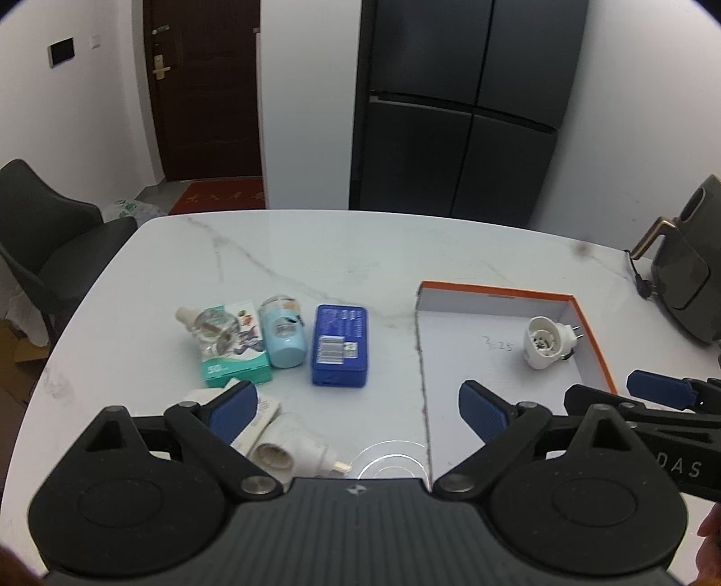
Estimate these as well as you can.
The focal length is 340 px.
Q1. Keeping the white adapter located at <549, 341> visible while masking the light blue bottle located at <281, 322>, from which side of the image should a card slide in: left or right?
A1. left

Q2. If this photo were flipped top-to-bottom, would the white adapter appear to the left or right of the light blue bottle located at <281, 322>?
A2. right

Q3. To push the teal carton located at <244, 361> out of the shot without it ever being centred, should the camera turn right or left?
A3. right

